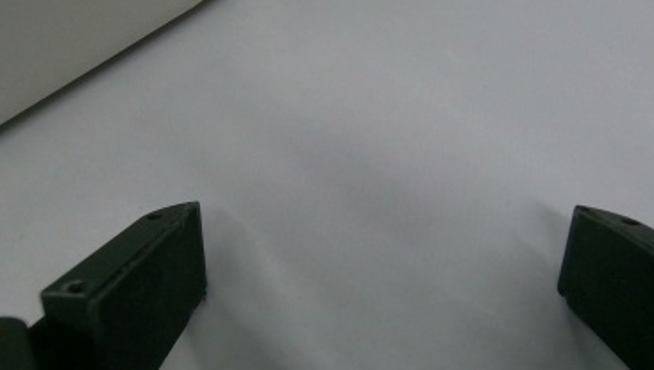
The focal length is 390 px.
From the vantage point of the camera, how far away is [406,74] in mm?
163

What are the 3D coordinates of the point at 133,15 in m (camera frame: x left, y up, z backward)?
(0.080, 0.070, -0.164)

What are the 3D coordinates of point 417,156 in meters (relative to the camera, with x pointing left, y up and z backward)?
(-0.034, 0.011, -0.146)

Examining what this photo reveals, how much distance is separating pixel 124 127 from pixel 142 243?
0.354 ft

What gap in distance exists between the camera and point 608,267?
79 millimetres

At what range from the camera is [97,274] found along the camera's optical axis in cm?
6.2

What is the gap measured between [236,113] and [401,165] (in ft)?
0.230

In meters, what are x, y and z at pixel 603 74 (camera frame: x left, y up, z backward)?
(-0.114, 0.046, -0.155)

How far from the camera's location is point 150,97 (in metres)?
0.168

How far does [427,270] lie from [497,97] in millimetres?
78

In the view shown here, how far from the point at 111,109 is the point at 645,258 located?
184 millimetres

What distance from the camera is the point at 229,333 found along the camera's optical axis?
125 millimetres

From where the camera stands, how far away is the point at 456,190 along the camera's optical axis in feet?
0.458

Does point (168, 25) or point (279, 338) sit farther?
point (168, 25)

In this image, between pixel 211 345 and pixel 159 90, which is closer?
pixel 211 345

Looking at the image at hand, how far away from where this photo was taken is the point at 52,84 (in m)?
0.162

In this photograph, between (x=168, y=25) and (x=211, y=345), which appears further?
(x=168, y=25)

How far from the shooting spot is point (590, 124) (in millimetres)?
146

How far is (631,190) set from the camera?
13.4cm

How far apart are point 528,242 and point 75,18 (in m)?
0.185

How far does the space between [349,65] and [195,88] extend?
0.218 ft
